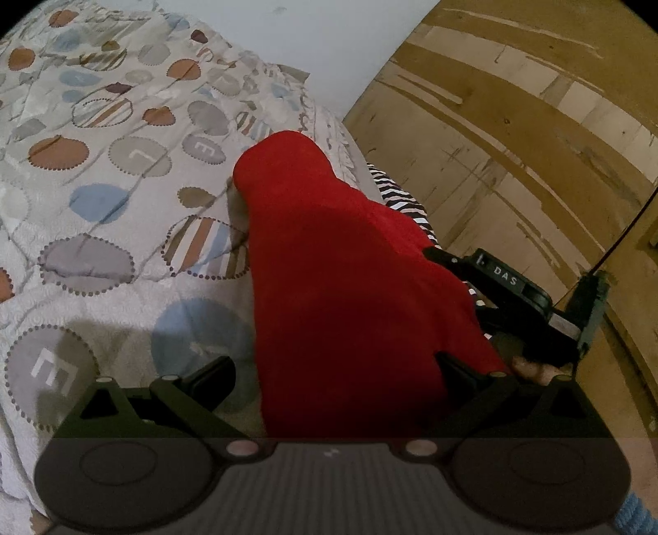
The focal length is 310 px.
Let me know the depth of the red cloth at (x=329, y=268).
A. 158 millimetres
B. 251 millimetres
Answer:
A
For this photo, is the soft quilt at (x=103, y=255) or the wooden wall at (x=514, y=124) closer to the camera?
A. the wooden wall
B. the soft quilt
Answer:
B
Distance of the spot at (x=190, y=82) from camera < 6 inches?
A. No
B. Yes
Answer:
A
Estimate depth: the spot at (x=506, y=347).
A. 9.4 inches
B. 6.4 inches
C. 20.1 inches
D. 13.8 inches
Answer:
A
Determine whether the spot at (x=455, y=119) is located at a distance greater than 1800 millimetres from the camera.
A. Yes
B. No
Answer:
B
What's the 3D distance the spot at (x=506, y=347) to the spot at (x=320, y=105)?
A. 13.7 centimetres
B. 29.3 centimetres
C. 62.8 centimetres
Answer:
C
